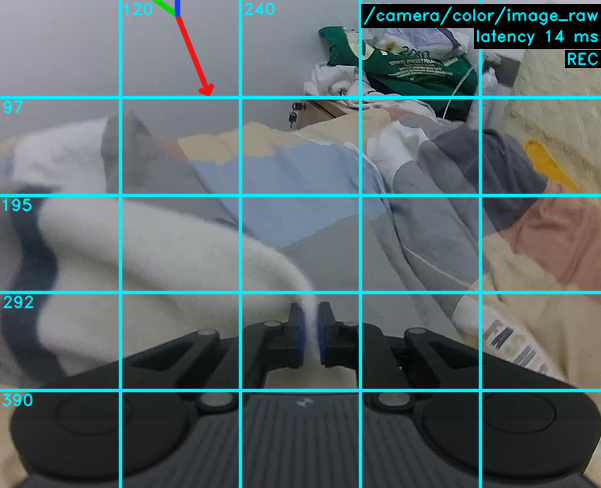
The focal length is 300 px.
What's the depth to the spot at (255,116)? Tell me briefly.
90.7 centimeters, roughly.
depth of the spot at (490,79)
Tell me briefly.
I'd say 60.7 centimeters.
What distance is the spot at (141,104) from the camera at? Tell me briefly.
Its depth is about 76.0 centimeters.
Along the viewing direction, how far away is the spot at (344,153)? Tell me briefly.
Approximately 36.1 centimeters.
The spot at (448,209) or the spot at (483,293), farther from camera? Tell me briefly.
The spot at (448,209) is farther.
